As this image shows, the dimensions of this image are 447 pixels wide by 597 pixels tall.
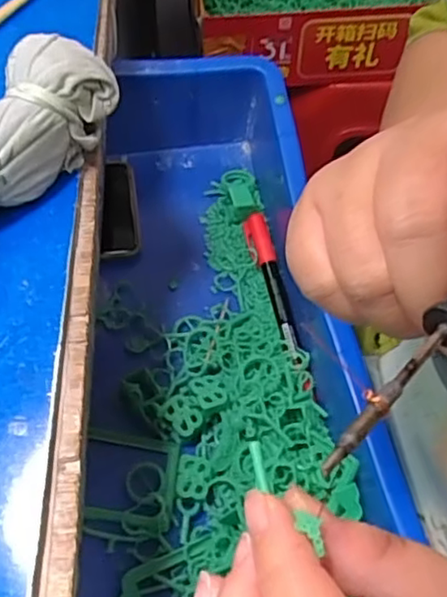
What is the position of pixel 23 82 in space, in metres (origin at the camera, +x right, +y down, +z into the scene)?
(-0.084, -0.090, 0.262)

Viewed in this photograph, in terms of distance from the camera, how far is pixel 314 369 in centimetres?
39.3

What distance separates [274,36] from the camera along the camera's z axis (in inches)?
26.10

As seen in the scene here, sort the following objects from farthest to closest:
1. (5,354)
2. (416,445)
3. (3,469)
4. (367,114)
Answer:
(367,114) > (416,445) > (5,354) > (3,469)

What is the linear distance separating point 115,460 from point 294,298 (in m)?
0.152

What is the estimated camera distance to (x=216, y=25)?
64.6cm

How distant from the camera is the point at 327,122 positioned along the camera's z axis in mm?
755

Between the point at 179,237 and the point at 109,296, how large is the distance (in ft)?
0.224

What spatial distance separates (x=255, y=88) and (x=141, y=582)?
1.045 feet

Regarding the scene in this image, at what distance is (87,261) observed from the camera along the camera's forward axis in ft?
0.890

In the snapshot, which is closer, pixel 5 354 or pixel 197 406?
pixel 5 354

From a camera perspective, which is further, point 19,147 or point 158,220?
point 158,220

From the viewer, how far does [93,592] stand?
0.326 m

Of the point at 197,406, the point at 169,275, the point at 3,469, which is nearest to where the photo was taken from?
the point at 3,469

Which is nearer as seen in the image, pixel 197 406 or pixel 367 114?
pixel 197 406

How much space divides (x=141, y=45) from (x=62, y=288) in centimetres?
97.8

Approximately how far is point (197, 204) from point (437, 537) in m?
0.265

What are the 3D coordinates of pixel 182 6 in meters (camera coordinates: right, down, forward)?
(-0.074, -0.524, 1.149)

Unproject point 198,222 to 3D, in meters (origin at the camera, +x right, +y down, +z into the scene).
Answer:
(-0.019, -0.054, 0.458)

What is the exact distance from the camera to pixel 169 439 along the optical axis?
37.5 cm

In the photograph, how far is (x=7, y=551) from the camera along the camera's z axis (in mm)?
207

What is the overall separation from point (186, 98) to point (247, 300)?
0.482ft

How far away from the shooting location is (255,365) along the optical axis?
15.67 inches
